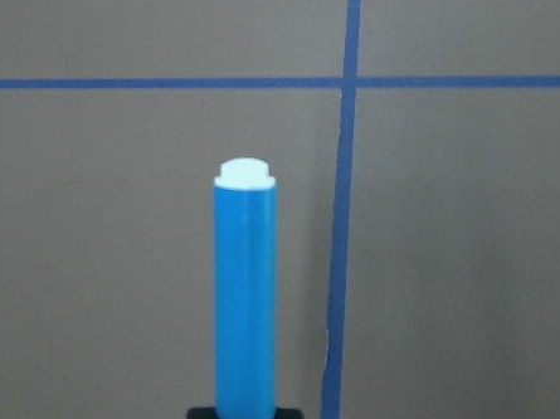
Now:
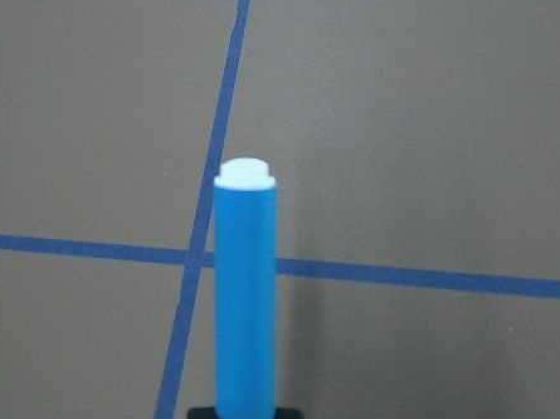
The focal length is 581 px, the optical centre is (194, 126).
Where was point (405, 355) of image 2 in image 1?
out of view
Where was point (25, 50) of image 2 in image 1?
[41, 366]
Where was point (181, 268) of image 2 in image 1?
out of view
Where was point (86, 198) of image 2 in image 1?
out of view
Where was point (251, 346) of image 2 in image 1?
moved
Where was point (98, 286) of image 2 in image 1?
out of view
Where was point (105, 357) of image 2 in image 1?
out of view
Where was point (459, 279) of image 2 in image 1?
out of view
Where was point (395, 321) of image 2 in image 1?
out of view
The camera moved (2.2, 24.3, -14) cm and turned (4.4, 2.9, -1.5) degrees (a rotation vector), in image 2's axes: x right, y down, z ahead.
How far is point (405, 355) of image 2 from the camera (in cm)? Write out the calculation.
In image 1: out of view, so can't triangulate
Depth ≈ 29.5 cm
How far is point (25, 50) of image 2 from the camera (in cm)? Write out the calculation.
In image 1: (41, 366)
Lens distortion: small
Corrected for the turn = (41, 366) rotated by (-4.4, -2.9, 1.5) degrees = (-4, 420)
Shift in y = 420 - 50 = 370 px
Pixels from centre = 420 - 126 = 294 px
Depth = (focal length × move down - pixels from centre × move ahead) / shift = (581 × 24.3 - 294 × (-14)) / 370 = (14118.3 - (-4116)) / 370 = 18234.3 / 370 = 49.3 cm
